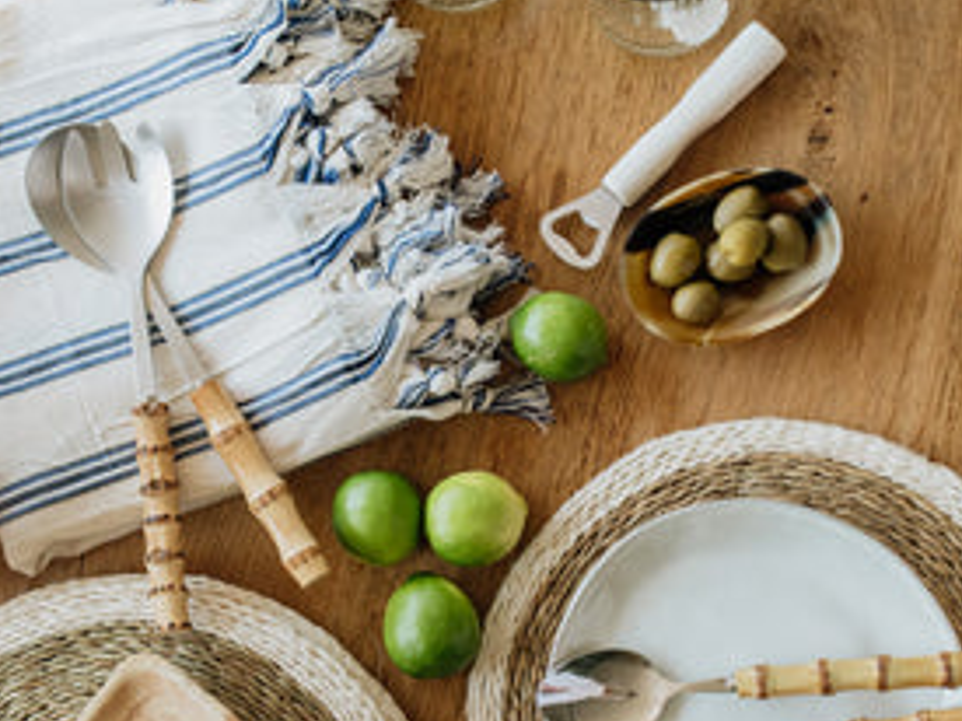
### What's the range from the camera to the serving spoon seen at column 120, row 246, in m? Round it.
1.3 m.

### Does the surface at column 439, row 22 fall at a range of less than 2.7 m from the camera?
Yes.

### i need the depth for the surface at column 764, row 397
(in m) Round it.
1.3 m.

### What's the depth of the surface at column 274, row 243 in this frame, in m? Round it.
1.3 m.

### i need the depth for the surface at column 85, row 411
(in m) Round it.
1.3 m.

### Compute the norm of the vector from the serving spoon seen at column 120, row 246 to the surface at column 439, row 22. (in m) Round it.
0.2 m.

